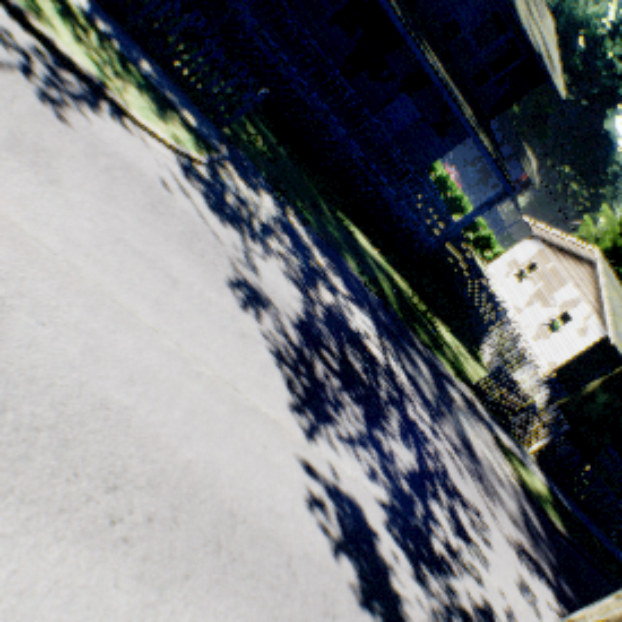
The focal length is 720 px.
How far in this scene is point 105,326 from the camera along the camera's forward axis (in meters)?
7.59

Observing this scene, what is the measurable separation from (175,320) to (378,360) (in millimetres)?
6705

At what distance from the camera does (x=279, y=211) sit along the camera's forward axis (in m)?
15.2

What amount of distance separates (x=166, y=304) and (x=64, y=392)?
254 cm

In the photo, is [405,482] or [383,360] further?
[383,360]

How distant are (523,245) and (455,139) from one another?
52.4 ft

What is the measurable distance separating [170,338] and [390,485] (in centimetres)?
456

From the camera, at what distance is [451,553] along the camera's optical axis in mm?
11581

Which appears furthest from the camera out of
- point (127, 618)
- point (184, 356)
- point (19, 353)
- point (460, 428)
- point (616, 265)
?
point (616, 265)

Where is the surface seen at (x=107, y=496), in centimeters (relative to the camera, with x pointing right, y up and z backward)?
(-156, -148, -611)

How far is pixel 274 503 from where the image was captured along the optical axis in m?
8.10

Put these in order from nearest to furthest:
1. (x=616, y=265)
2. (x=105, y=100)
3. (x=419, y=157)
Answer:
(x=105, y=100), (x=419, y=157), (x=616, y=265)

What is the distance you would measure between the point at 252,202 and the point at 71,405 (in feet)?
26.9

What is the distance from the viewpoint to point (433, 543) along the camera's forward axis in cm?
1118

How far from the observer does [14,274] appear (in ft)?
22.8

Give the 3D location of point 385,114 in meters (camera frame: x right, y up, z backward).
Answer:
(3.05, 7.61, -27.85)

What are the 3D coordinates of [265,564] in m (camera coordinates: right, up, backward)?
(-0.39, -2.48, -7.25)

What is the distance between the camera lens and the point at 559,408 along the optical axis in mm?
24009

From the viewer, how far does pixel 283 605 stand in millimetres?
7070

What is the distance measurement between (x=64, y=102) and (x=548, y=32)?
24804 mm

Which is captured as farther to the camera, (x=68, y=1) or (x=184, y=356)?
(x=68, y=1)

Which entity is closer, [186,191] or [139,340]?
[139,340]

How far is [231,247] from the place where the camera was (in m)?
11.8
